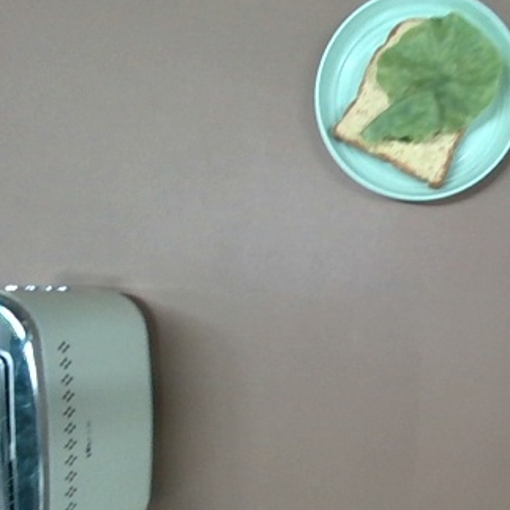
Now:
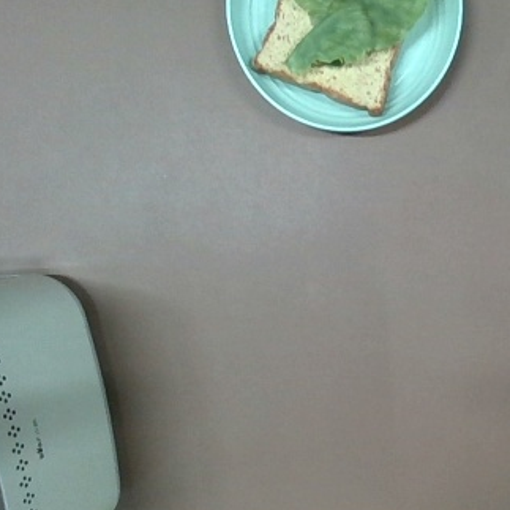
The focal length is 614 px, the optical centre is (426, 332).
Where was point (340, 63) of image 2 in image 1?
[408, 140]
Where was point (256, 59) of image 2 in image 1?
[335, 128]
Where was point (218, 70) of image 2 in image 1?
[301, 133]
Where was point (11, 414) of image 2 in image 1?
[71, 412]
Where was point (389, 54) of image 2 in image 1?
[453, 136]
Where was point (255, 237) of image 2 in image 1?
[309, 283]
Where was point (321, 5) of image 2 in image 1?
[399, 88]
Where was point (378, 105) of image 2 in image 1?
[438, 179]
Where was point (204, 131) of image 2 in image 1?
[280, 184]
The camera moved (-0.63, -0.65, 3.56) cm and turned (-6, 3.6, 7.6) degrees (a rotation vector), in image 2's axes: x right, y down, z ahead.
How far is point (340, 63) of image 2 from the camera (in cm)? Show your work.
In image 1: (408, 140)
Lens distortion: small
Corrected for the turn = (408, 140) rotated by (6, -3.6, -7.6) degrees = (337, 73)
Parallax in y = 73 − 63 = 10 px
Pixels from centre = 73 − 332 = -259 px
Depth = (focal length × move down − pixels from centre × move ahead) ÷ parallax = (614 × (-0.65) − (-259) × 3.56) ÷ 10 = (-399.1 − (-922.04)) ÷ 10 = 522.94 ÷ 10 = 52.3 cm
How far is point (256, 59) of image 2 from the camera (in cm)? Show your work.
In image 1: (335, 128)
Lens distortion: small
Corrected for the turn = (335, 128) rotated by (6, -3.6, -7.6) degrees = (258, 68)
Parallax in y = 68 − 59 = 9 px, too small to triangulate
Estimated depth ≈ 52.0 cm
